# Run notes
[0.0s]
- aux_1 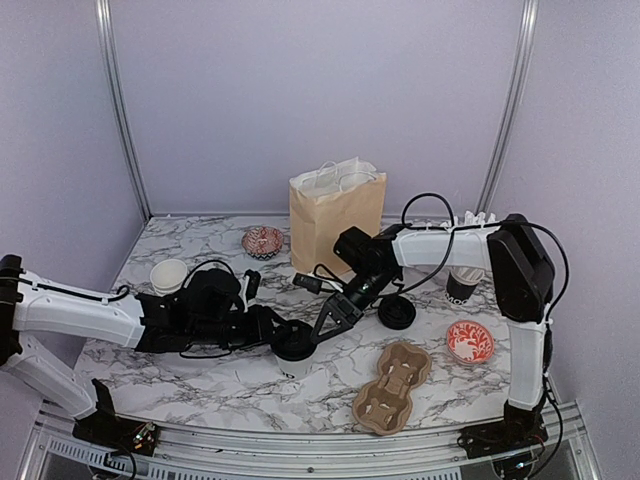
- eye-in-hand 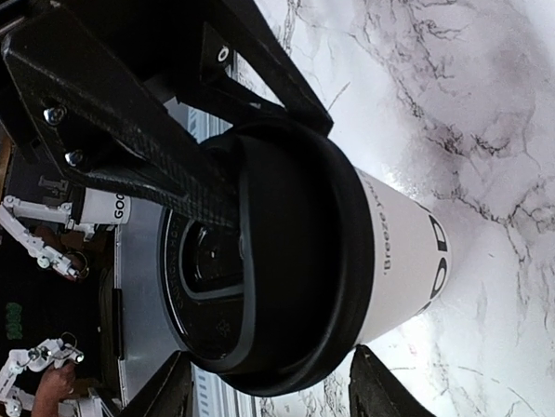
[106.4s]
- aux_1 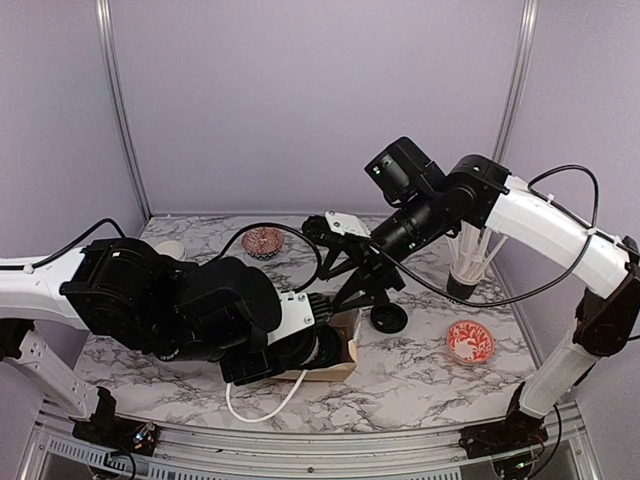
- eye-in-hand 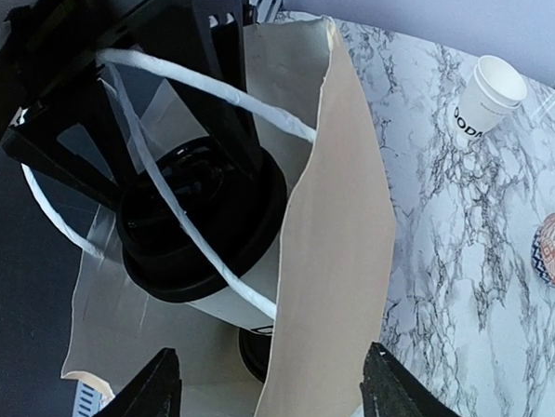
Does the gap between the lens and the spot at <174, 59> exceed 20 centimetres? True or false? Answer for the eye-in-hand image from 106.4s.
False.
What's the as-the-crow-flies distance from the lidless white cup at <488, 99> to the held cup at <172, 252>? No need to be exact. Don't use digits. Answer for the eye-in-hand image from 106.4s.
Forty-five centimetres.
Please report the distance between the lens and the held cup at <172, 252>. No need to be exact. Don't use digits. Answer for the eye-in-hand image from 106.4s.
Twelve centimetres.
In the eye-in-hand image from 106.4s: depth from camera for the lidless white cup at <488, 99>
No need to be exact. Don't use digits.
Thirty-six centimetres.
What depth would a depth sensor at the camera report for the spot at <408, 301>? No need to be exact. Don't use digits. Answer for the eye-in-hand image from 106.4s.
Thirty-seven centimetres.
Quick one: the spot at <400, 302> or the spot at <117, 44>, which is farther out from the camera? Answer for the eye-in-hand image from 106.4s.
The spot at <400, 302>.
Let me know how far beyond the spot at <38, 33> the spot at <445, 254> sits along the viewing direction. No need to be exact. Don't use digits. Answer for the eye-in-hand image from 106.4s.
Thirty-two centimetres.
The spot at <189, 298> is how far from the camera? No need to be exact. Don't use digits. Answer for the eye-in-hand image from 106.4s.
Twelve centimetres.
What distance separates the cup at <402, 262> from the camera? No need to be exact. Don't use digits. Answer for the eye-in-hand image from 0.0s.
Nine centimetres.
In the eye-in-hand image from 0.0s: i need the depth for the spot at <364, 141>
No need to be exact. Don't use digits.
Twenty centimetres.
